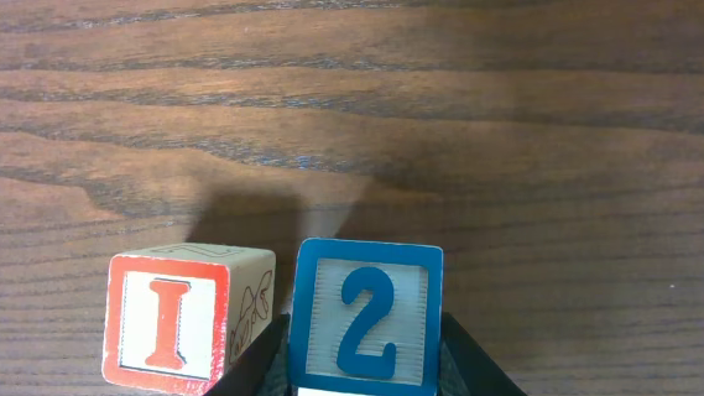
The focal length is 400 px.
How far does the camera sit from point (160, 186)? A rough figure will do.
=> 124 millimeters
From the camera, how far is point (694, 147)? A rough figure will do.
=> 102 millimeters
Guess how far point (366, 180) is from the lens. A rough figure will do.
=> 114 millimeters
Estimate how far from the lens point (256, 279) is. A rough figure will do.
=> 102 millimeters
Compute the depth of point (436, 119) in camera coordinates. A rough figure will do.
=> 112 millimeters
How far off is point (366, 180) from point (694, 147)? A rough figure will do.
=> 86 millimeters
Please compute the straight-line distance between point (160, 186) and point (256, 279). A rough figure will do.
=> 47 millimeters
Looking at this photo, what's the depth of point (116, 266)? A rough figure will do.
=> 91 millimeters
